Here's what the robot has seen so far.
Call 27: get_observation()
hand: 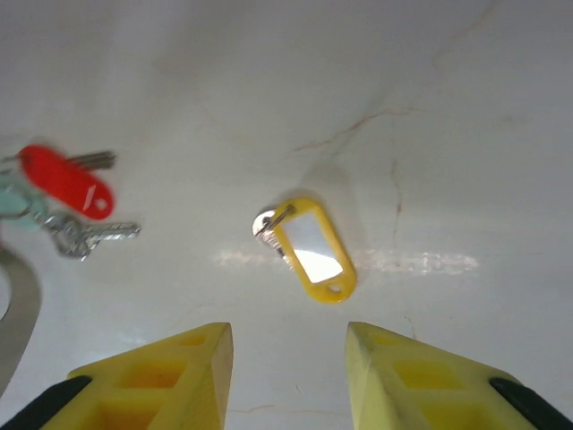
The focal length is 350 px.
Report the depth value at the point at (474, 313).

0.136m

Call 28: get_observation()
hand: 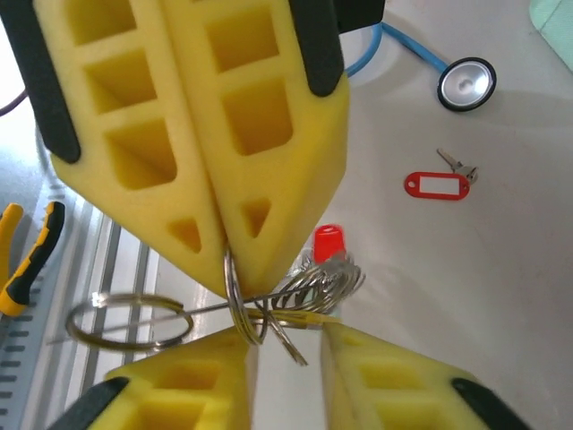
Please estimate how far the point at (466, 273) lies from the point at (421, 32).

0.244m

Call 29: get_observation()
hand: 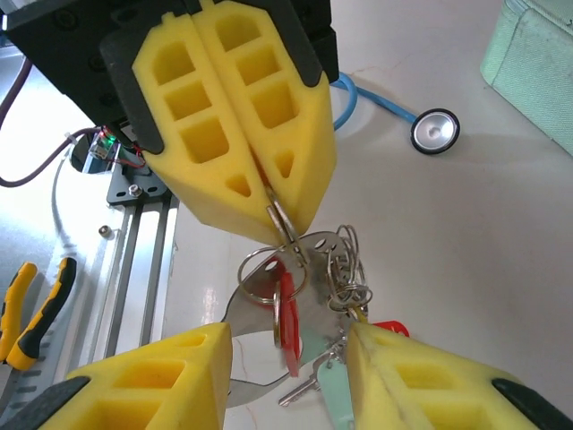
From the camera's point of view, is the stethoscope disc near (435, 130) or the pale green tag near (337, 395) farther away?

The stethoscope disc

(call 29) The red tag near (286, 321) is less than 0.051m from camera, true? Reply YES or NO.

NO

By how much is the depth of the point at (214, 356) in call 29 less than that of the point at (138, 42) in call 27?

0.059m

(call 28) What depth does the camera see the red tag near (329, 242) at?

0.252m

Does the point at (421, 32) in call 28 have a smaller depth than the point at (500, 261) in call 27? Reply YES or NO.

NO

